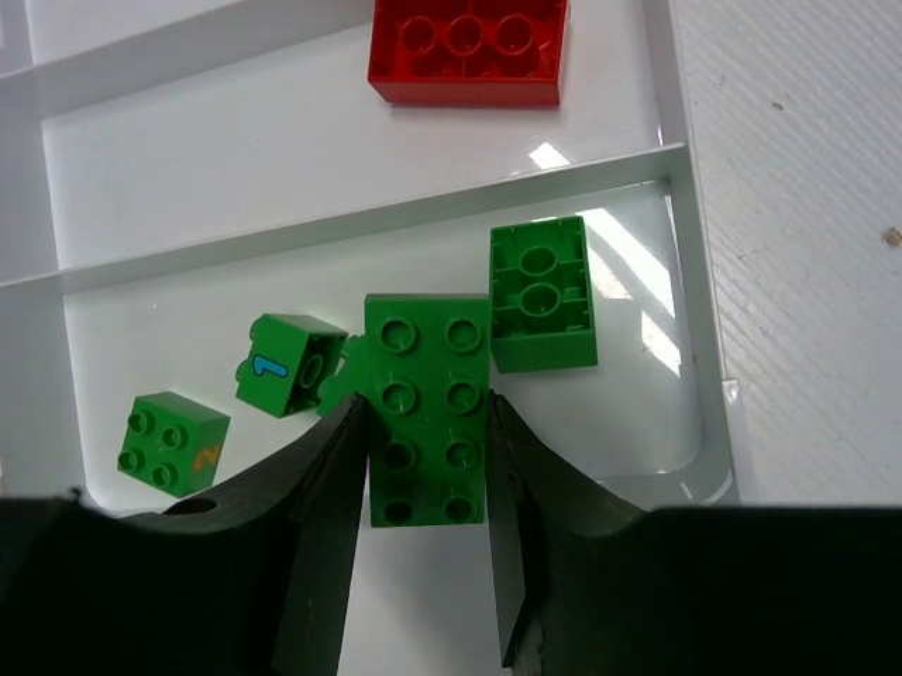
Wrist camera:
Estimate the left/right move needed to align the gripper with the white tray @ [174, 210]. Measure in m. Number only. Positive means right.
-0.111
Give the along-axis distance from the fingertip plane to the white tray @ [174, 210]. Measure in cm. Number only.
10.8
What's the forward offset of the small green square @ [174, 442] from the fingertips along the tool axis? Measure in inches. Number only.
0.9
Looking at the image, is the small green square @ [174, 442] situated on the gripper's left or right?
left
